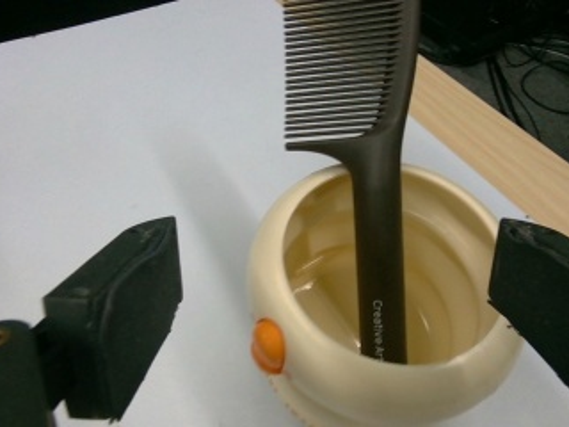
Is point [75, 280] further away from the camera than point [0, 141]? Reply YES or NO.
NO
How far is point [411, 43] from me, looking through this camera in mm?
~135 millimetres
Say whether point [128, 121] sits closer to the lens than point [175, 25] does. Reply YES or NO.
YES
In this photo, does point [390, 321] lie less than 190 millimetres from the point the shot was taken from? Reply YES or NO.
YES
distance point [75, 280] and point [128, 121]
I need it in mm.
~281 millimetres
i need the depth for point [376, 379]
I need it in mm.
~110 millimetres
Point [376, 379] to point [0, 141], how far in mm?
~329 millimetres
